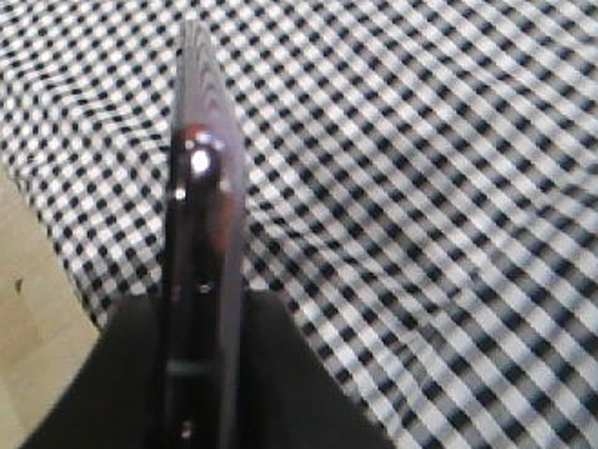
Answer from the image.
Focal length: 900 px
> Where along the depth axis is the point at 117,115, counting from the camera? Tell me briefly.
Maybe 0.799 meters.
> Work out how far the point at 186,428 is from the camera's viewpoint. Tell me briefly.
Roughly 0.103 meters.
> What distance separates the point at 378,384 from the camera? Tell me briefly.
Around 0.572 meters.
